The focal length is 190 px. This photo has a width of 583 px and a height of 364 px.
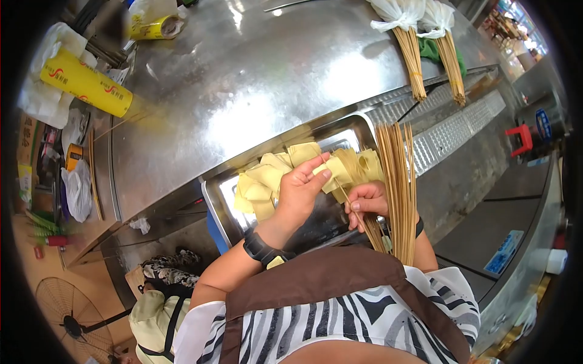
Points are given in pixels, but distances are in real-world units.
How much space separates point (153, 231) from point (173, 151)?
3.691 feet

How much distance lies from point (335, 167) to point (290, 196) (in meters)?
0.09

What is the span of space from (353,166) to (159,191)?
411mm

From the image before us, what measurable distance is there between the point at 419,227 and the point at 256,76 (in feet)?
1.44

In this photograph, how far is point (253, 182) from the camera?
40.3cm

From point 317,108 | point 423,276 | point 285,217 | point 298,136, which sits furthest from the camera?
point 298,136

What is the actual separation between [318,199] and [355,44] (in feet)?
1.20

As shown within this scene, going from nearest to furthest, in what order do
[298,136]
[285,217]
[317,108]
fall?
[285,217], [317,108], [298,136]

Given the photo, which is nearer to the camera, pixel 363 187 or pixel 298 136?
pixel 363 187

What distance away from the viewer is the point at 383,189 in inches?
11.60

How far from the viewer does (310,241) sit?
422 millimetres

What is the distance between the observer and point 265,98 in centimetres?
32.2

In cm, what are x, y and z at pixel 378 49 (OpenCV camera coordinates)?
(18.9, -28.2, 31.4)

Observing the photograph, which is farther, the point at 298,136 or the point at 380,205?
the point at 298,136

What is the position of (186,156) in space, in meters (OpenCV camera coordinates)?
(-0.214, -0.038, 0.329)

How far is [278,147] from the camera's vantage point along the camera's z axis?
15.89 inches

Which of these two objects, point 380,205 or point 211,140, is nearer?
point 380,205

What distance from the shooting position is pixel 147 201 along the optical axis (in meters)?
0.33

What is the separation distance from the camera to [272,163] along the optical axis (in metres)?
0.38

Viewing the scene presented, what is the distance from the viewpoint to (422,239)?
294mm

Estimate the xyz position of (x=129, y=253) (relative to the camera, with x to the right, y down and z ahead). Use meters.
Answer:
(-1.658, 0.785, 1.215)

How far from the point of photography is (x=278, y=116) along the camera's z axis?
0.31m

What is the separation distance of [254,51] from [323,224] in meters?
0.43
